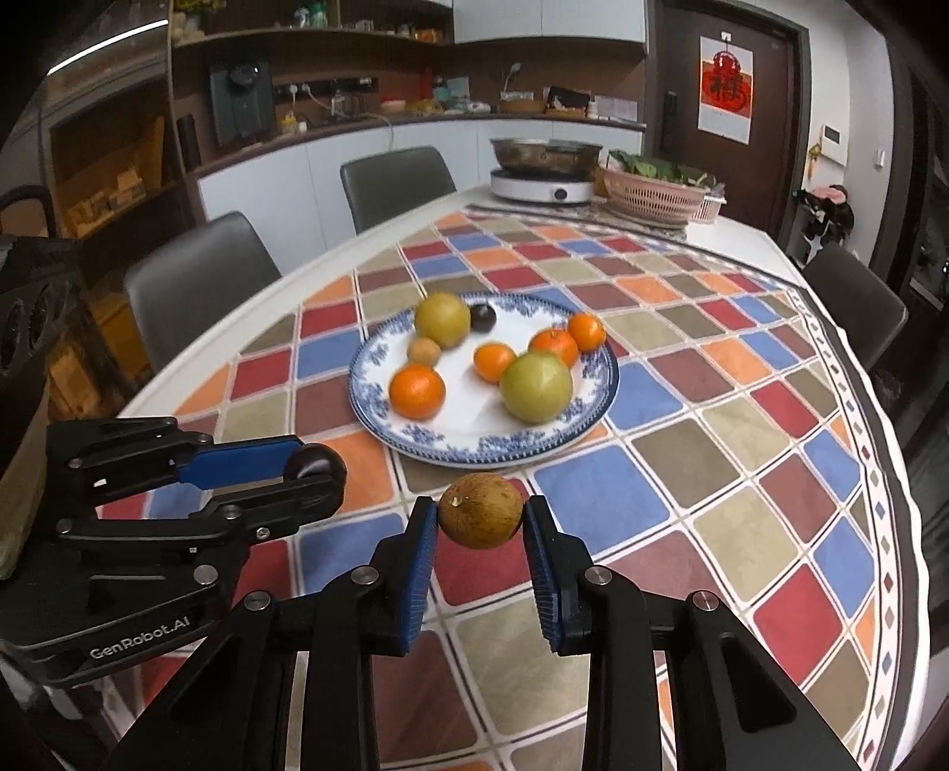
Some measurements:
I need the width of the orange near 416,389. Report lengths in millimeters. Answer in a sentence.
The physical width of the orange near 416,389 comes out to 39 millimeters.
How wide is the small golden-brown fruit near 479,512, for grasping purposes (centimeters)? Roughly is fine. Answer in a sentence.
The small golden-brown fruit near 479,512 is roughly 3 centimeters across.
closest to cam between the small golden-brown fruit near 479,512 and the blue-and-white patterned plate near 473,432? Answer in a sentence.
In the comparison between the small golden-brown fruit near 479,512 and the blue-and-white patterned plate near 473,432, the closer to the camera is the small golden-brown fruit.
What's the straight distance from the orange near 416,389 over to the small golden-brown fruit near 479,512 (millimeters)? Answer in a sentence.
The actual distance between the orange near 416,389 and the small golden-brown fruit near 479,512 is close to 146 millimeters.
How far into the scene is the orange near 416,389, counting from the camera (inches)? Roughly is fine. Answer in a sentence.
Measured from the camera, the orange near 416,389 is 9 inches away.
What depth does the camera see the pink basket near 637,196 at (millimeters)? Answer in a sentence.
From the lens, the pink basket near 637,196 is about 573 millimeters away.
